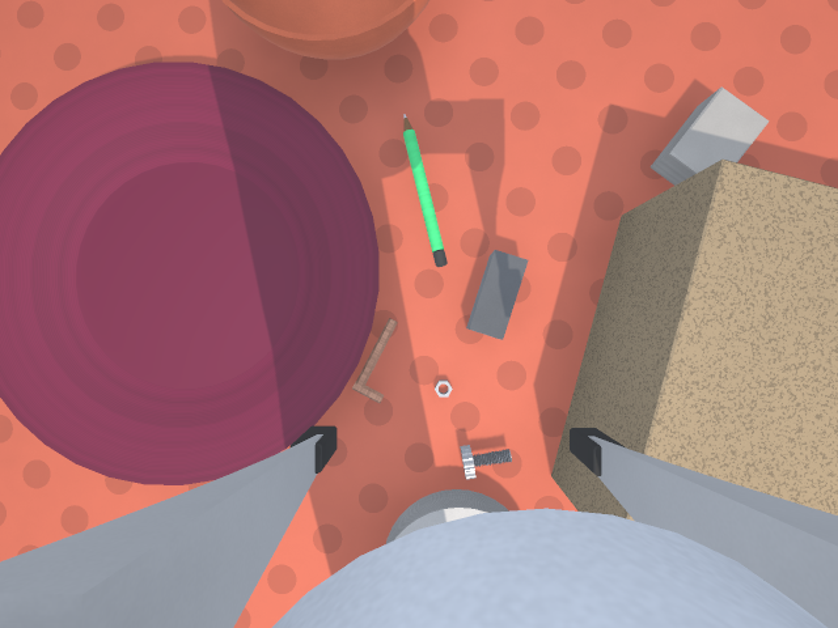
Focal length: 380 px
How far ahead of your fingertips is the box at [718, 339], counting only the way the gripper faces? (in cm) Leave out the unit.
0.8
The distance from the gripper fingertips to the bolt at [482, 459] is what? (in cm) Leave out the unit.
9.2
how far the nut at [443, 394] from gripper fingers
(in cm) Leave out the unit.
8.9
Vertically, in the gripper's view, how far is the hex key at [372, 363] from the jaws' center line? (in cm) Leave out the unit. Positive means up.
1.9
